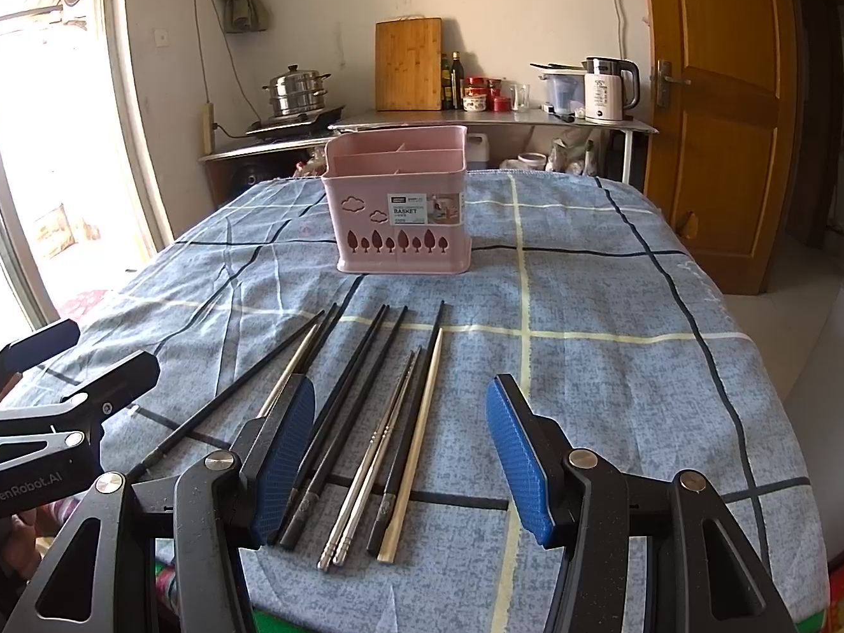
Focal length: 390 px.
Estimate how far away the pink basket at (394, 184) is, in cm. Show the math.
Real size ≈ 13.9 cm
Edges: (329, 204), (463, 199)
Apparent size = √((463 − 329)² + (204 − 199)²) = 134 px
Distance from the camera = focal length × real size ÷ apparent size = 390 × 13.9 ÷ 134 = 40.5 cm
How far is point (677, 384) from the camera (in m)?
0.235
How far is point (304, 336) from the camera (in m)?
0.341
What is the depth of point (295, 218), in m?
0.585
